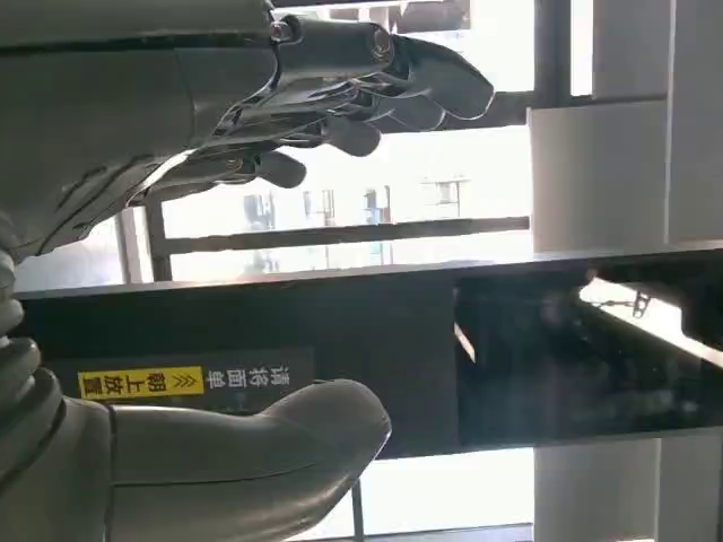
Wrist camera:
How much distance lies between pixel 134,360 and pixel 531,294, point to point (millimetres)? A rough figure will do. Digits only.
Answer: 272
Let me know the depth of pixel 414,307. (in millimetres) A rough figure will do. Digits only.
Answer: 330
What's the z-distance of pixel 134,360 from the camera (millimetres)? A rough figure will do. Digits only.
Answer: 319
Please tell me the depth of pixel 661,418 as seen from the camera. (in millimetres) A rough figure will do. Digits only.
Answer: 350
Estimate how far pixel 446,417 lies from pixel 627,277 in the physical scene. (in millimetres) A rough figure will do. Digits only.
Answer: 160
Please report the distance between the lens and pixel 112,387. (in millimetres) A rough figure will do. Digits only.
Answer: 320
